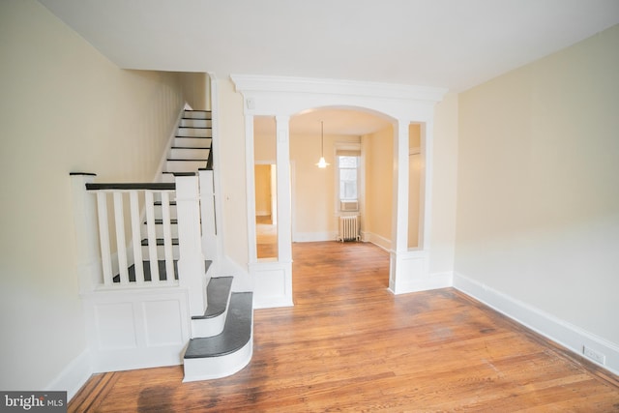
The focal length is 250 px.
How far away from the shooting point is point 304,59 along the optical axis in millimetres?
2488

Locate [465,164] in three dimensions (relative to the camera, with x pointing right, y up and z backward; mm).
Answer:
(2161, 575, -3418)

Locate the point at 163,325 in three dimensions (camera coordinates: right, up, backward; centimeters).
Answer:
(-126, -103, -215)

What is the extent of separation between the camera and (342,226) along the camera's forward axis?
21.6 feet

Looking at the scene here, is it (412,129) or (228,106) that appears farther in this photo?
(412,129)

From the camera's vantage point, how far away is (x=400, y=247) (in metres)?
3.50

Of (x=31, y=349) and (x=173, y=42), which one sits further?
(x=173, y=42)

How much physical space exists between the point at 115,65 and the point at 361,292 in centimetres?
396

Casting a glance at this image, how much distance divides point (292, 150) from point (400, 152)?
3621 mm

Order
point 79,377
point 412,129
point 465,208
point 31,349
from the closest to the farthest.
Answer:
point 31,349 < point 79,377 < point 465,208 < point 412,129

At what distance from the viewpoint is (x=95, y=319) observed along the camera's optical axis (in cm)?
208

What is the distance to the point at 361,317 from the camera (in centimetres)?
288

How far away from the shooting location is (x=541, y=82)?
2.51m

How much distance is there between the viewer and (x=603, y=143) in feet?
6.82

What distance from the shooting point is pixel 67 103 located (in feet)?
6.31

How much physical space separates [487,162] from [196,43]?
3.48 m

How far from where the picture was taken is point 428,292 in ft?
11.5

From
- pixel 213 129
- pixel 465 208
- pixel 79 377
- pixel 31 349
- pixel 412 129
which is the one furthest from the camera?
pixel 412 129

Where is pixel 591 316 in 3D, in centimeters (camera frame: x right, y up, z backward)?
(248, -97, -218)

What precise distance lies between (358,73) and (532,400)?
3250 millimetres

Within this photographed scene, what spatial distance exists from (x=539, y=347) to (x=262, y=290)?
9.48 feet

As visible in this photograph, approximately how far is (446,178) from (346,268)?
2241 mm

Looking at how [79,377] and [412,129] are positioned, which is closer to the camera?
[79,377]
